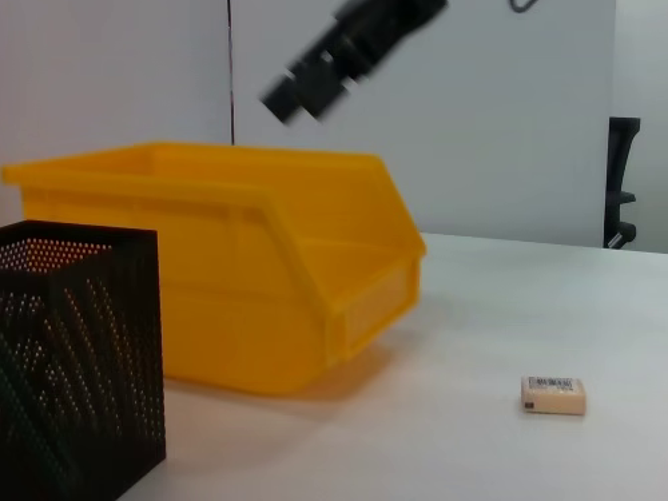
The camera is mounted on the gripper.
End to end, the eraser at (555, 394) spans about 3 centimeters.
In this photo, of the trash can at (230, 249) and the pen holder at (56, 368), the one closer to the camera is the pen holder.
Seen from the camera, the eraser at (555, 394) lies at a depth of 43 centimeters.
